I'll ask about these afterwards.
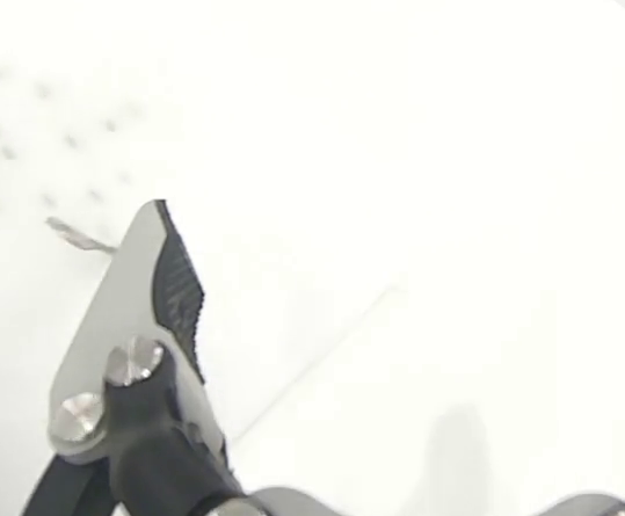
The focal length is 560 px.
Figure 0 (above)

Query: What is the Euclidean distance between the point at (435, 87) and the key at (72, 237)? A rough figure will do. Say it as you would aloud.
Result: nineteen centimetres
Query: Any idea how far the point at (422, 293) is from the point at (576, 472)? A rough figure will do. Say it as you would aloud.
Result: ten centimetres
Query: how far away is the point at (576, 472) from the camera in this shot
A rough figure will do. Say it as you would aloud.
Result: twenty-four centimetres
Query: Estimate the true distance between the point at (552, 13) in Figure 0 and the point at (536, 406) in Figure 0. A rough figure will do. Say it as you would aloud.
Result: twenty-five centimetres
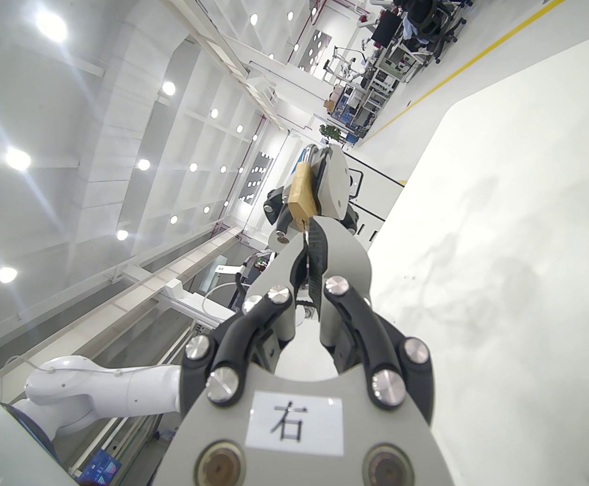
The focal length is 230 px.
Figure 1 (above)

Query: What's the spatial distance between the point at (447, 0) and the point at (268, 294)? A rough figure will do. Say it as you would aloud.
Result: five hundred forty centimetres
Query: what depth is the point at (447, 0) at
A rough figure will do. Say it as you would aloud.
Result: three hundred two centimetres
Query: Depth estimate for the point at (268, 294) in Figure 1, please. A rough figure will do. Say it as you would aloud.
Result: nine centimetres
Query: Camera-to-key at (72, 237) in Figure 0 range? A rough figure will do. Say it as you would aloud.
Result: twenty-five centimetres
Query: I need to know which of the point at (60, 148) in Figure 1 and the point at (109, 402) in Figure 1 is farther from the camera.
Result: the point at (60, 148) in Figure 1
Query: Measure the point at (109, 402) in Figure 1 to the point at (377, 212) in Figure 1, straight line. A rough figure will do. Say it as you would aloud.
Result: two hundred seventeen centimetres
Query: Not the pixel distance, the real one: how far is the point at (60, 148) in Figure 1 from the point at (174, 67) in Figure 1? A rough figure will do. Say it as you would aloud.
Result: two hundred twenty-eight centimetres
